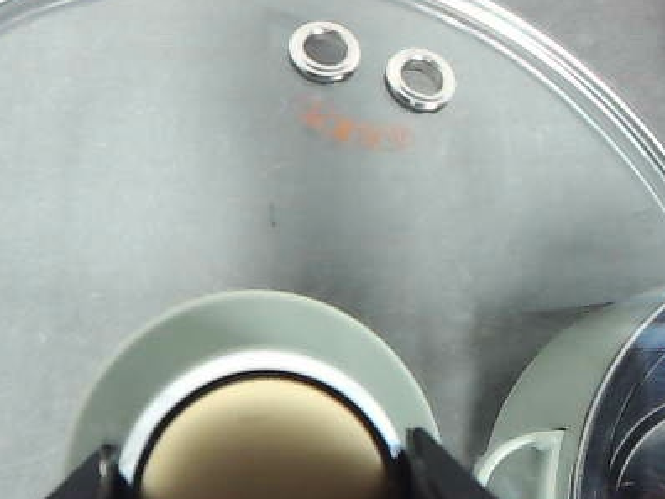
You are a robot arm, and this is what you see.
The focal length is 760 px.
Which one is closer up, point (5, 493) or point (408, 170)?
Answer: Point (5, 493).
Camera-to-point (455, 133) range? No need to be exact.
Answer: 49 centimeters.
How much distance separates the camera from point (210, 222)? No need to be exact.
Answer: 47 centimeters.
